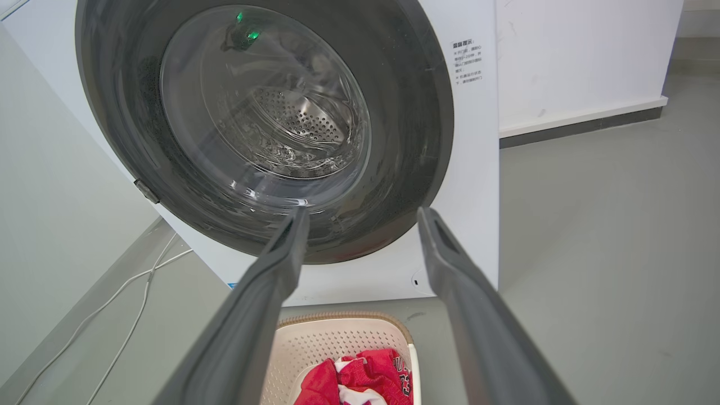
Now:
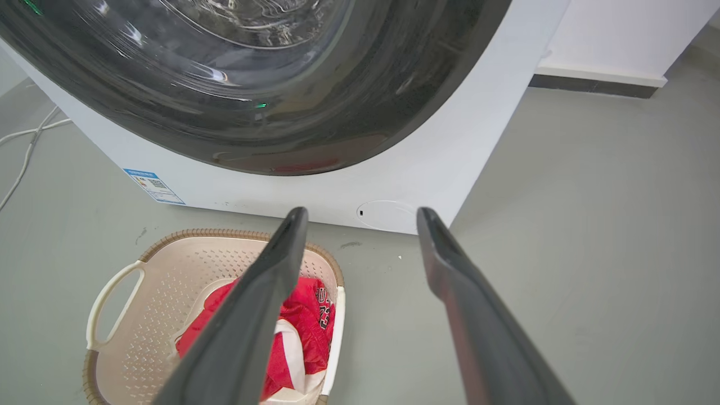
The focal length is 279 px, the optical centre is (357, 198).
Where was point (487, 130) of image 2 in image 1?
[489, 191]
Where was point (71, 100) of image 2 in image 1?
[198, 240]
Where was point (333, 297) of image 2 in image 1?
[409, 363]
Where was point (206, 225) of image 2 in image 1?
[290, 322]
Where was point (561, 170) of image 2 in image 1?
[594, 204]
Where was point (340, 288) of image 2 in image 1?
[410, 345]
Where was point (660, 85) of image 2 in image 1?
[663, 104]
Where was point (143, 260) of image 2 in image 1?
hidden
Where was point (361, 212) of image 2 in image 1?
[416, 282]
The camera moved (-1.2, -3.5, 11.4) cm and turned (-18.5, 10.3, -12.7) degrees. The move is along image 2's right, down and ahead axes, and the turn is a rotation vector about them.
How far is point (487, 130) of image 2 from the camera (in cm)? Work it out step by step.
In image 1: (489, 191)
Lens distortion: small
Without the rotation = (489, 191) rotated by (18.5, -10.3, 12.7) degrees = (444, 125)
Shift in x = 444 - 487 = -43 px
Pixels from centre = 444 - 357 = 87 px
Depth = (focal length × move right - pixels from centre × move ahead) / shift = (279 × (-1.2) - 87 × 11.4) / (-43) = (-334.8 - 991.8) / (-43) = -1326.6 / (-43) = 30.9 cm
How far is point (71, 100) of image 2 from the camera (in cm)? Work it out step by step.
In image 1: (198, 240)
Lens distortion: too large to triangulate
Depth by eye ≈ 37.6 cm
